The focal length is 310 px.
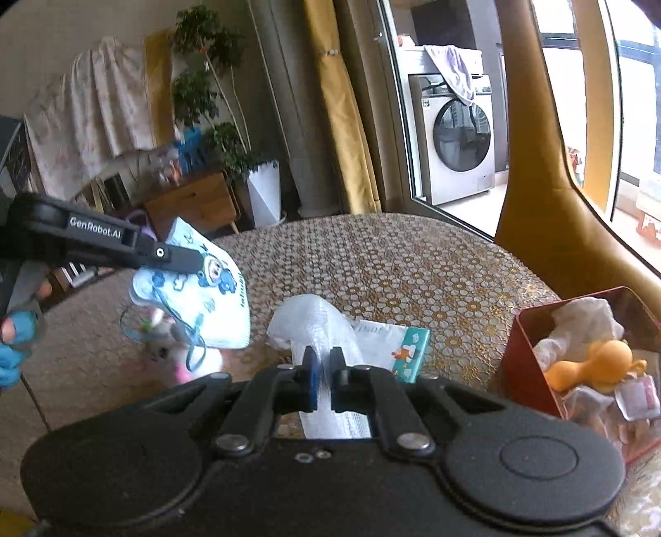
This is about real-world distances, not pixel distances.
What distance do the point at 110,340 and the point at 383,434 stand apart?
22.98 inches

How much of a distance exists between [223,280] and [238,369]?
167 mm

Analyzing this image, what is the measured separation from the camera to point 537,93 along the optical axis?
448 millimetres

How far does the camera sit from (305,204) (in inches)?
74.38

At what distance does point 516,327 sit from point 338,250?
1.149ft

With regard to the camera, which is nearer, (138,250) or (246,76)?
(138,250)

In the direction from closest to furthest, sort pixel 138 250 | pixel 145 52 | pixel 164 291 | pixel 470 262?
pixel 138 250, pixel 164 291, pixel 470 262, pixel 145 52

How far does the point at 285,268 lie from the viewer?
53.3 cm

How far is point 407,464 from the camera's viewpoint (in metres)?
0.050

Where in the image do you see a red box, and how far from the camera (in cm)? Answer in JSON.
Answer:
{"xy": [533, 363], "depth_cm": 21.0}

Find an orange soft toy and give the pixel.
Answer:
[594, 363]

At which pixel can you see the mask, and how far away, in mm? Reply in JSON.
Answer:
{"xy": [206, 306], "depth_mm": 221}

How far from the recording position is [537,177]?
54.5 centimetres

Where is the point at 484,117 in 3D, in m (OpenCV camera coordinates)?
(1.009, -1.043, 1.554)

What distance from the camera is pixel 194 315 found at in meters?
0.211

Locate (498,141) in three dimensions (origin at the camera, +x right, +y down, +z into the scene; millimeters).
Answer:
(1208, -986, 1736)

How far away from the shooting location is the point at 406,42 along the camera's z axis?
124.0cm

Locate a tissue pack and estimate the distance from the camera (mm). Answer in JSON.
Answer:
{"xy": [397, 347], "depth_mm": 311}

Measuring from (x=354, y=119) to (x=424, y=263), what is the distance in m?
1.271

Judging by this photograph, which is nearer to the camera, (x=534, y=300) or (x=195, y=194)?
(x=534, y=300)

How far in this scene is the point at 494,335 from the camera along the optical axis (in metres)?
0.317
